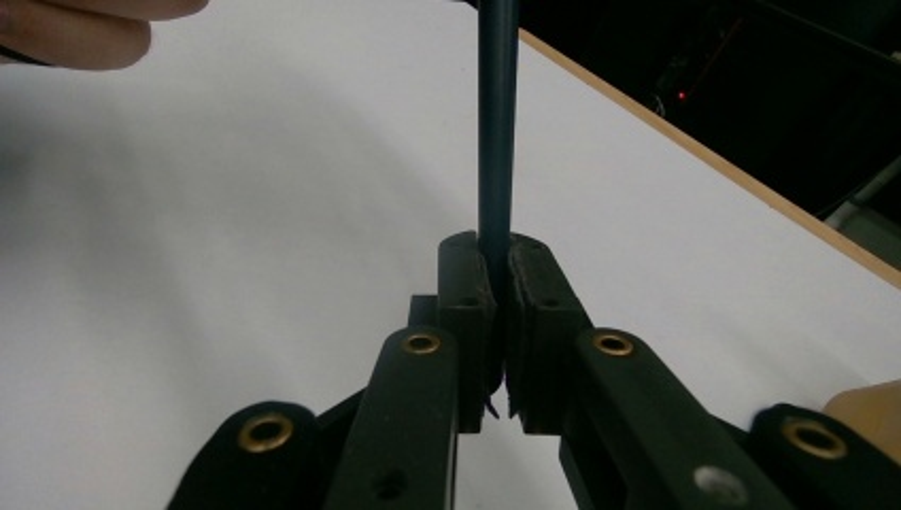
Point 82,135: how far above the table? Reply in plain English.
Relative to the table, the height of point 82,135 is 0.0 centimeters.
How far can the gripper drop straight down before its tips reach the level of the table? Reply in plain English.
The tool tip's height over the table is 7.0 centimeters.
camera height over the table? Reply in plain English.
The lens's height over the table is 14.7 centimeters.
